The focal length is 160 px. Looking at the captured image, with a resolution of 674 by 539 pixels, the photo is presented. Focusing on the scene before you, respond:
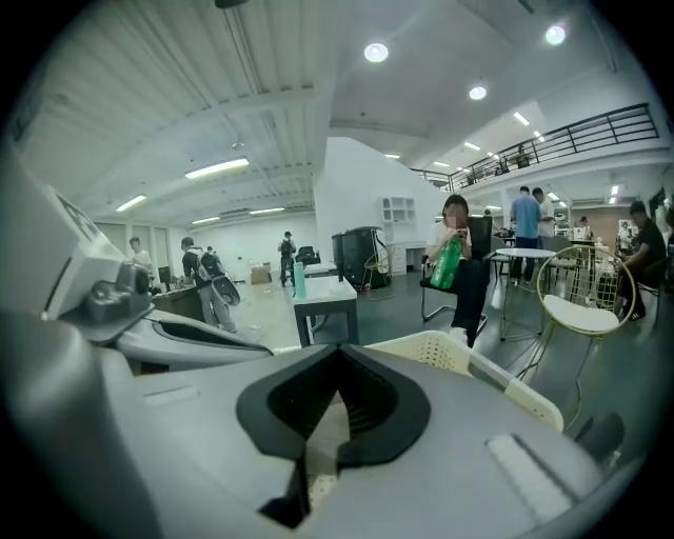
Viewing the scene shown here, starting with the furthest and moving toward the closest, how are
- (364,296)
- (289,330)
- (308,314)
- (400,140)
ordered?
1. (400,140)
2. (364,296)
3. (289,330)
4. (308,314)

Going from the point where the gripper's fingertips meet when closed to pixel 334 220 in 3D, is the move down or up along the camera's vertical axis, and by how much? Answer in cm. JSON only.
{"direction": "up", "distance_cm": 105.2}

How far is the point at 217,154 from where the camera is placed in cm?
193.9

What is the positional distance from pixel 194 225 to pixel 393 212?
6.38m

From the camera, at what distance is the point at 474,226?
3.642 feet

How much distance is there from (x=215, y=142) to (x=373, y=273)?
127.71 inches

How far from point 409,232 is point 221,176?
4.63 m

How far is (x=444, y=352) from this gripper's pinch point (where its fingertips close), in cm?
24.7

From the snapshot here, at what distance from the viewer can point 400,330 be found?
1.34 meters

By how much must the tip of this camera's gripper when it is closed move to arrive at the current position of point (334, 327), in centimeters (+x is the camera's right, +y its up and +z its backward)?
(-3.2, -43.0, -111.3)

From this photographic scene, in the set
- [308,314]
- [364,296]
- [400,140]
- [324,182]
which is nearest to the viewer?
[308,314]

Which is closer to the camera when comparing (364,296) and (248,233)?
(364,296)

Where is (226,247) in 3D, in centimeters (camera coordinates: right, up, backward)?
(-380.1, 65.9, -471.8)

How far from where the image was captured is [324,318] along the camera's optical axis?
131.8 cm

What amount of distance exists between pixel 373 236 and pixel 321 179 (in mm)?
1497

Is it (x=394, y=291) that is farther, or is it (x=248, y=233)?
(x=248, y=233)

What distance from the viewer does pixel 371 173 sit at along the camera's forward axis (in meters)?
3.48

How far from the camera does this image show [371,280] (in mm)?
2514

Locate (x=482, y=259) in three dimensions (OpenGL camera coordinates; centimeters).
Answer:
(100.2, 5.5, -88.9)

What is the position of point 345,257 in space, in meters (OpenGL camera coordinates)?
(0.119, 0.179, -2.840)

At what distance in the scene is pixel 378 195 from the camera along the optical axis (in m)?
3.56

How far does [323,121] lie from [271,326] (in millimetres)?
2818

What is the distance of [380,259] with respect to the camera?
2644 mm

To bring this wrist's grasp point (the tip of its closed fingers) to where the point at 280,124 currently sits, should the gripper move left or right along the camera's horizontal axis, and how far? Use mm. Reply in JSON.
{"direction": "left", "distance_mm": 815}

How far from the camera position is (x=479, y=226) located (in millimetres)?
1079

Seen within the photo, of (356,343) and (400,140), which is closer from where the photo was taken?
(356,343)

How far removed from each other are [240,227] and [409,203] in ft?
17.18
